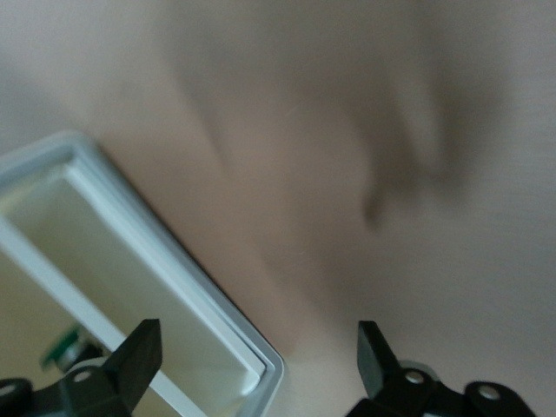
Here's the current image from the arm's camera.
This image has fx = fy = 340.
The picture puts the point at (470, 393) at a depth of 3.8 in.
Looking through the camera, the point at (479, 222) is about 6.0 in away.
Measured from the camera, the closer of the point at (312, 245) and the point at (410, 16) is the point at (410, 16).
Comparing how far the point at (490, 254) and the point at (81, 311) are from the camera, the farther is the point at (81, 311).
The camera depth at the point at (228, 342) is 12.0 in.
